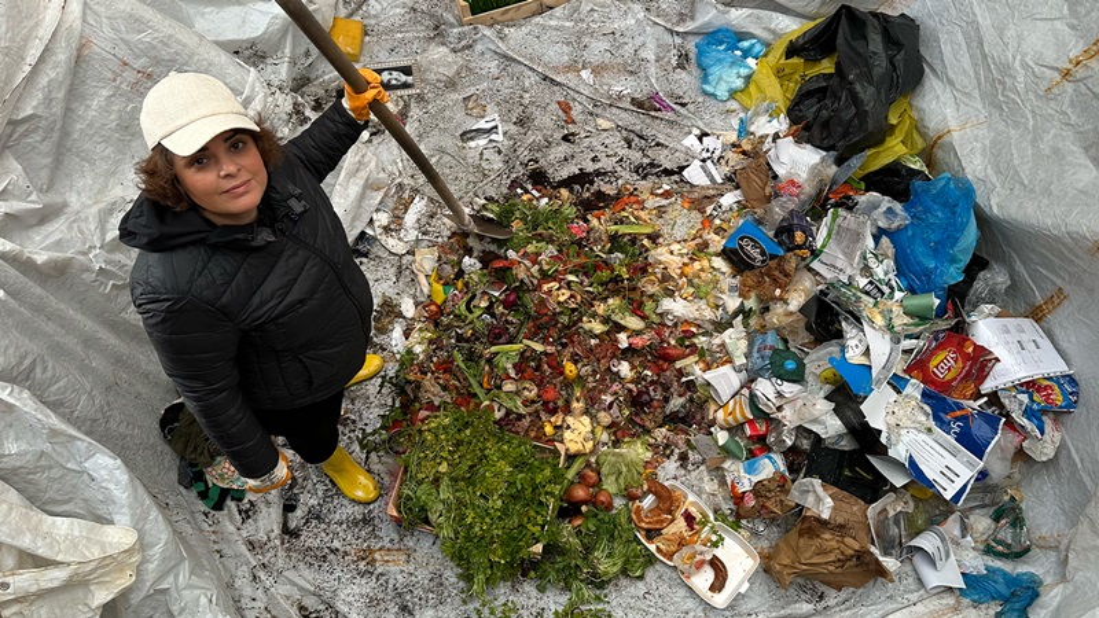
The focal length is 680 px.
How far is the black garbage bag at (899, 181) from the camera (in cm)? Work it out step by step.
Opposite edges: (859, 180), (930, 177)
Actual span ≈ 38.6 cm
Span in pixels = √((930 − 859)² + (180 − 177)²) = 71 px
Distance = focal length × actual span ÷ span in pixels = 680 × 38.6 ÷ 71 = 369.7 cm
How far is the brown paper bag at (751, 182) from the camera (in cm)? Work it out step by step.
Opposite edges: (756, 156), (756, 209)
Actual span ≈ 30.1 cm
Span in pixels = 209 − 156 = 53 px
Distance = focal length × actual span ÷ span in pixels = 680 × 30.1 ÷ 53 = 386.2 cm
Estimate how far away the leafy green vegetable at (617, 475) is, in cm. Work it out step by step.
Opposite edges: (595, 462), (644, 462)
Actual span ≈ 23.4 cm
Span in pixels = 644 − 595 = 49 px
Distance = focal length × actual span ÷ span in pixels = 680 × 23.4 ÷ 49 = 324.7 cm
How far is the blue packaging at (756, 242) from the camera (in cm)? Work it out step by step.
Opposite edges: (744, 219), (782, 255)
Actual span ≈ 27.8 cm
Span in pixels = √((782 − 744)² + (255 − 219)²) = 52 px
Distance = focal length × actual span ÷ span in pixels = 680 × 27.8 ÷ 52 = 363.5 cm
